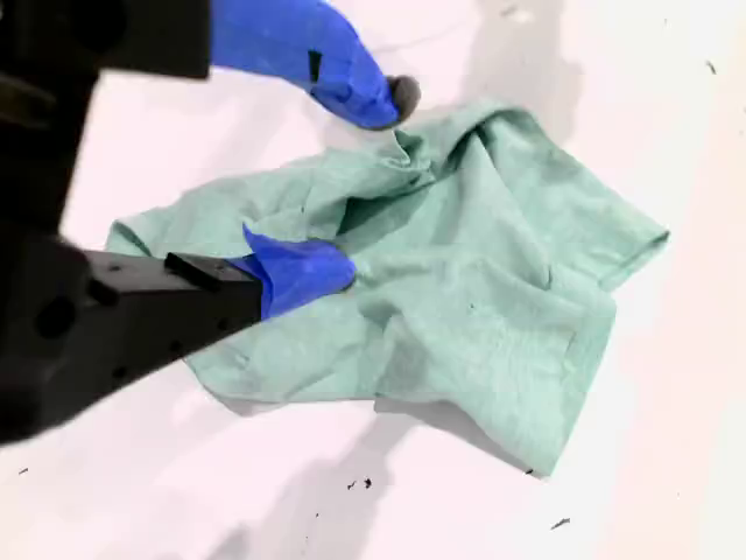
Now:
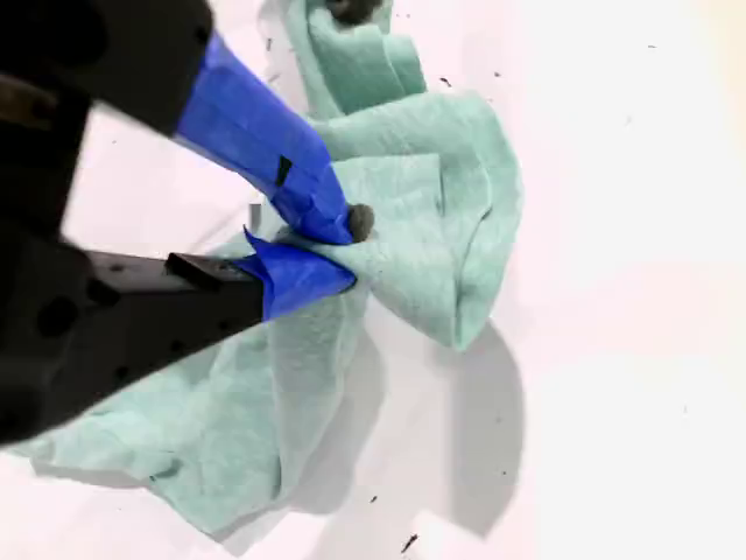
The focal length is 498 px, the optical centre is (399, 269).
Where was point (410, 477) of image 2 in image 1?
[557, 477]
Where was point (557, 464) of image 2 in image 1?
[726, 520]
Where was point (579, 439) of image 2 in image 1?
out of view
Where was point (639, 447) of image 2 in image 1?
out of view
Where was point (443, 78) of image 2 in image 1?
[710, 61]
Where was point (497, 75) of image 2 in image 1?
out of view
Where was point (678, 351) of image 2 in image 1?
out of view
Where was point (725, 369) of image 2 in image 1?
out of view
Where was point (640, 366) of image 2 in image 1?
out of view
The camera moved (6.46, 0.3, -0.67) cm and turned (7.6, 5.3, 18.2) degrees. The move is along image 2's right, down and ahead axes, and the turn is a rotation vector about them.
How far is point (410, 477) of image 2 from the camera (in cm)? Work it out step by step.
Match in image 1: (557, 477)
Lens distortion: too large to triangulate
Depth by eye ≈ 18.9 cm
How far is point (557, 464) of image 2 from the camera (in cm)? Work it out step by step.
Match in image 1: (726, 520)
Lens distortion: too large to triangulate
Depth by eye ≈ 17.8 cm
